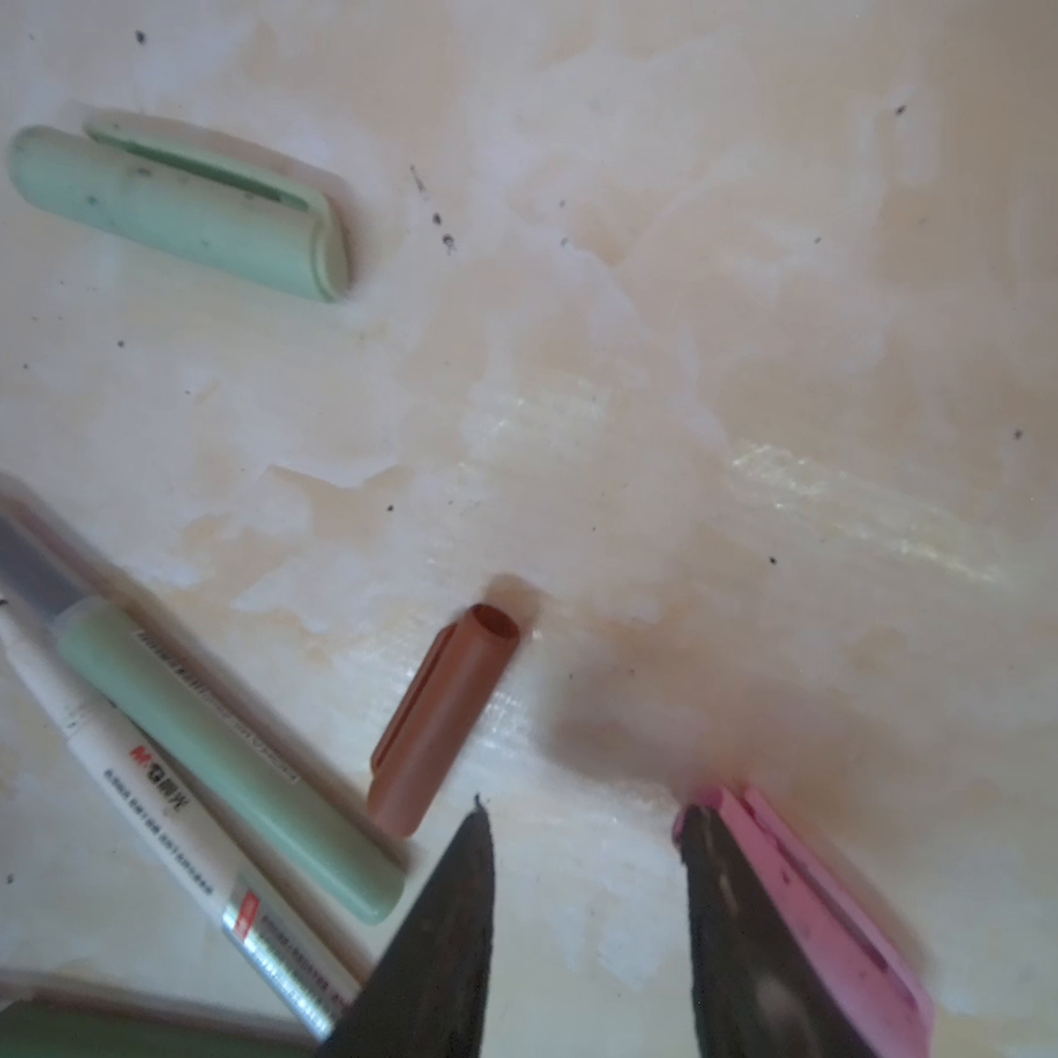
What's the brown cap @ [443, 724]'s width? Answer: 1.4 centimeters
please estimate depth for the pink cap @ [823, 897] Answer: 10.5 centimeters
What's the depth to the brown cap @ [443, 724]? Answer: 10.6 centimeters
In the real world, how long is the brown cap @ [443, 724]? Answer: 4.4 centimeters
